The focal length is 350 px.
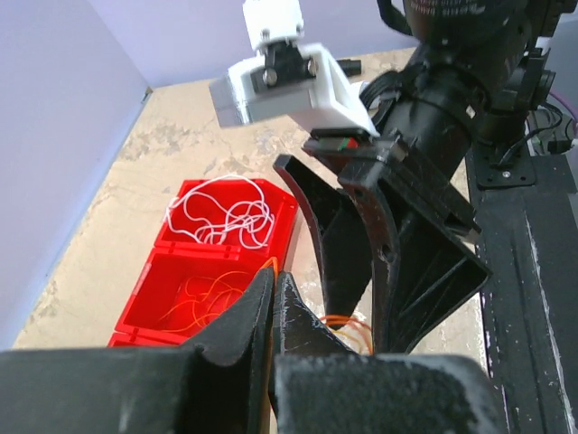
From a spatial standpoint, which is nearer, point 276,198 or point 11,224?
point 276,198

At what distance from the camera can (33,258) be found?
644mm

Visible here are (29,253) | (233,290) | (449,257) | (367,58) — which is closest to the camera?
(449,257)

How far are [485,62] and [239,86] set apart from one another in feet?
0.43

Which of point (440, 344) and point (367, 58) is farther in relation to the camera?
point (367, 58)

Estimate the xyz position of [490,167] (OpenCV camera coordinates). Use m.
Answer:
(0.275, -0.073, 0.490)

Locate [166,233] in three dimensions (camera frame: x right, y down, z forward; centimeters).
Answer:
(-18.5, 2.0, 50.8)

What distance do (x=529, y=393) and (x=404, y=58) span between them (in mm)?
600

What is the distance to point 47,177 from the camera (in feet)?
2.21

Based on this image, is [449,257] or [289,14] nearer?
[289,14]

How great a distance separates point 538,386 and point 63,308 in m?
0.68

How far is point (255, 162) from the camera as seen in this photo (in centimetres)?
64.6

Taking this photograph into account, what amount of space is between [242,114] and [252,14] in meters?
0.04

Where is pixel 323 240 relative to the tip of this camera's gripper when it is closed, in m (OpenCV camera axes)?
(0.026, -0.012, 0.074)

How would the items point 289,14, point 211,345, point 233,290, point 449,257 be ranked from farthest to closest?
point 233,290 > point 449,257 > point 289,14 > point 211,345

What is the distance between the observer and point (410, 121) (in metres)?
0.18

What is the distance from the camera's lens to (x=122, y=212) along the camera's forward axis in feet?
2.21

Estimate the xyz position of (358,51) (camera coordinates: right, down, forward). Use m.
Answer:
(0.135, -0.360, 0.747)

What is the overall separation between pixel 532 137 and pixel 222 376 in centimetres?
59.4

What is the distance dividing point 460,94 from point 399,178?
74mm

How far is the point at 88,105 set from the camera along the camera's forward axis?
75.8 centimetres

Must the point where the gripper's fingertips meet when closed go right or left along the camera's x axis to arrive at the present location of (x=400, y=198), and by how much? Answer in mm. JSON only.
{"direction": "right", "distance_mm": 53}

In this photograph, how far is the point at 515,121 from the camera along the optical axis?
1.530 feet

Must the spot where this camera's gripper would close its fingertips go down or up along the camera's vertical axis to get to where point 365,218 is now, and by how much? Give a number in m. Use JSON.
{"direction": "up", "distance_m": 0.025}

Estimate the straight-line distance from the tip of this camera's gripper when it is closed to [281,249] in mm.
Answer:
340

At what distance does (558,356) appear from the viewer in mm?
357

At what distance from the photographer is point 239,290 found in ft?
1.65
